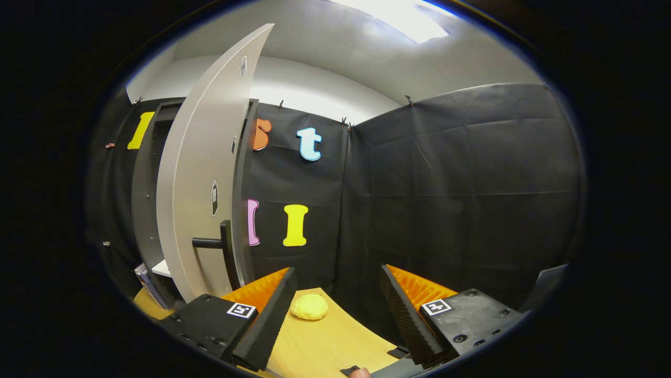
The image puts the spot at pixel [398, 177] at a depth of 30.8 inches.
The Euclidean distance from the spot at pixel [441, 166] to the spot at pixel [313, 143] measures 29.5 inches.
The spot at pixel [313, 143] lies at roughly 40.0 inches from the camera.
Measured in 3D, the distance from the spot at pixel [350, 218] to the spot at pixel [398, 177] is 16.2 inches.
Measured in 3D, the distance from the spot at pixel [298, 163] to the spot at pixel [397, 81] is 60.6 inches.
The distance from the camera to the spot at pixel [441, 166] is 23.7 inches.
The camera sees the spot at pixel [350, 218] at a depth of 40.1 inches.
